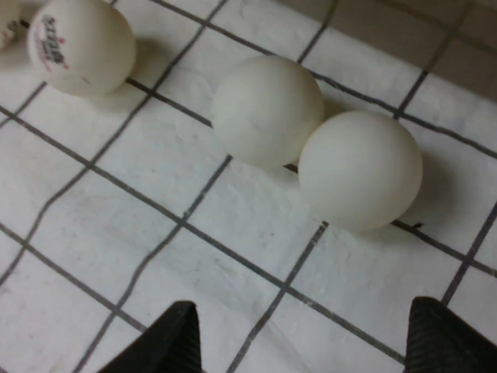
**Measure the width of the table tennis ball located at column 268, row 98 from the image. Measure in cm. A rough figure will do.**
It's about 4 cm across.

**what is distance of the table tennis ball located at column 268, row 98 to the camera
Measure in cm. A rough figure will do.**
Depth: 16 cm.

